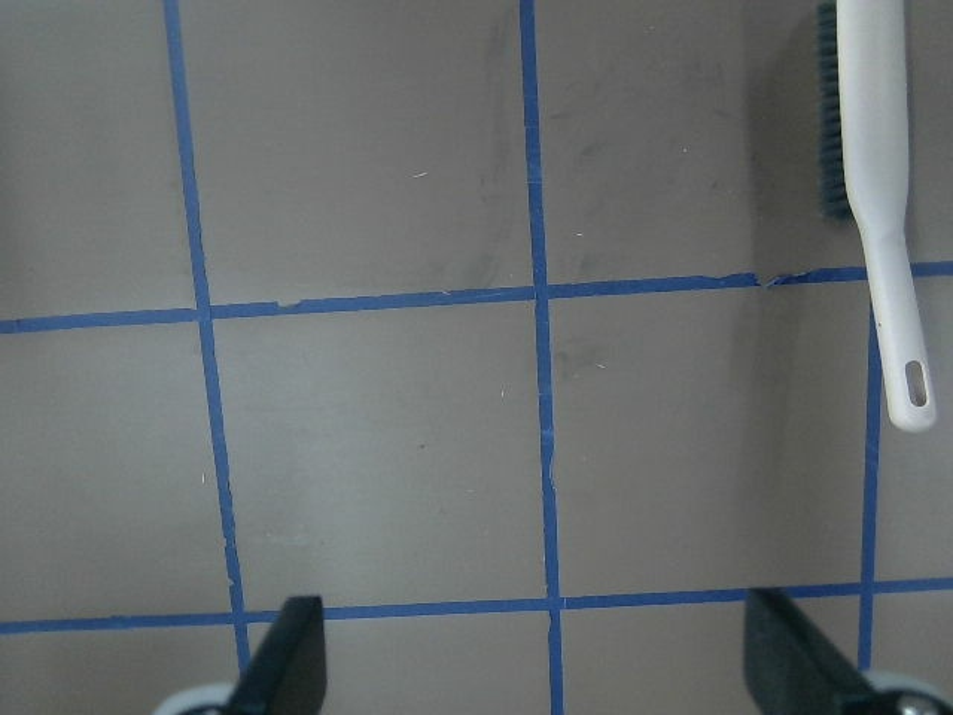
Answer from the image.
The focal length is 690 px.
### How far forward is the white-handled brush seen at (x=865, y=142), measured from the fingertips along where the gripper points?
283 mm

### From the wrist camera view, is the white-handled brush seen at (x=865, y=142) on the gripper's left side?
no

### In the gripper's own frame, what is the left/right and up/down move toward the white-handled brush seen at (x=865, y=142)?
right by 222 mm and up by 163 mm

